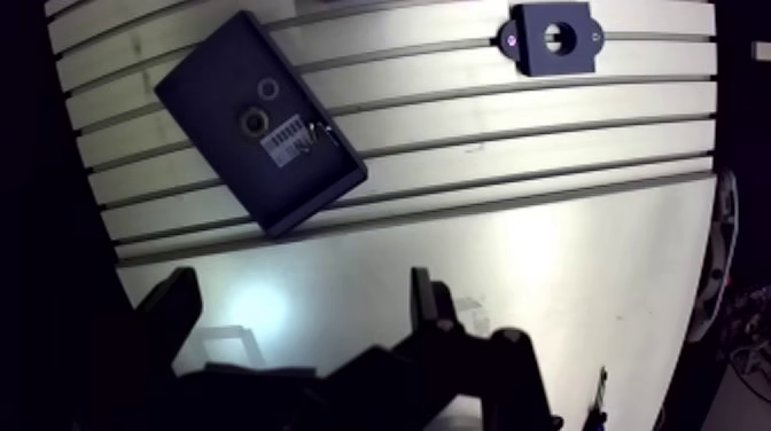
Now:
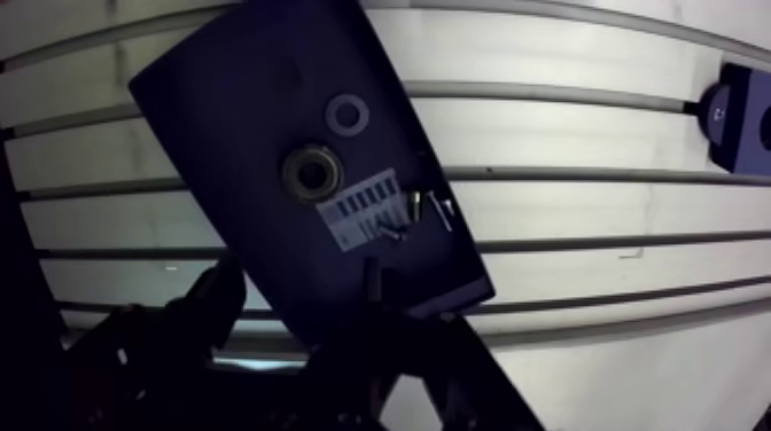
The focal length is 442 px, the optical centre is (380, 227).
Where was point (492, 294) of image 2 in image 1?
[365, 178]
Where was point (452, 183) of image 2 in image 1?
[337, 117]
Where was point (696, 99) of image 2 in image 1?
[495, 34]
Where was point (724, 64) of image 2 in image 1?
[512, 7]
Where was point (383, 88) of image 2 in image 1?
[285, 71]
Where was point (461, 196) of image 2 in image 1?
[343, 124]
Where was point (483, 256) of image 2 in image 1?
[367, 159]
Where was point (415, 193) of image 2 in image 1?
[310, 124]
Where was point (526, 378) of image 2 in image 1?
[423, 249]
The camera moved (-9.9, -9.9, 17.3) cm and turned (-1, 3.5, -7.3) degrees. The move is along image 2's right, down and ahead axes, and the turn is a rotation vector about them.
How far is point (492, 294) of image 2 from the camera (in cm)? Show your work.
Same point in image 1: (365, 178)
Lens distortion: small
Without the rotation = (365, 178) rotated by (1, -3.5, 7.3) degrees = (345, 167)
Shift in x = 345 - 492 = -147 px
Pixels from centre = 345 - 380 = -35 px
Depth = (focal length * move right - pixels from centre * move ahead) / shift = (442 * (-9.9) - (-35) * 17.3) / (-147) = (-4375.8 - (-605.5)) / (-147) = -3770.3 / (-147) = 25.6 cm
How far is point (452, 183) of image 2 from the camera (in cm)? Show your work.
Same point in image 1: (337, 117)
Lens distortion: small
Without the rotation = (337, 117) rotated by (1, -3.5, 7.3) degrees = (324, 102)
Shift in x = 324 - 452 = -128 px
Pixels from centre = 324 - 380 = -56 px
Depth = (focal length * move right - pixels from centre * move ahead) / shift = (442 * (-9.9) - (-56) * 17.3) / (-128) = (-4375.8 - (-968.8)) / (-128) = -3407 / (-128) = 26.6 cm
